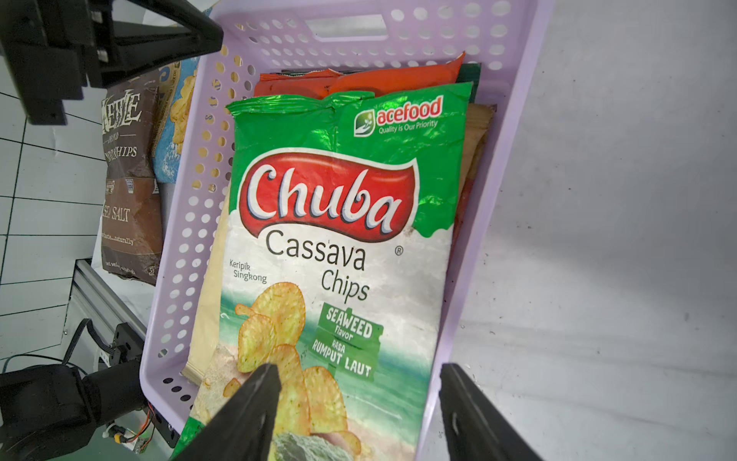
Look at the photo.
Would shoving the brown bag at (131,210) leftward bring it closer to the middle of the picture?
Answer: No.
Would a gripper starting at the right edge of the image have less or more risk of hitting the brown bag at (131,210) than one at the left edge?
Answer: Less.
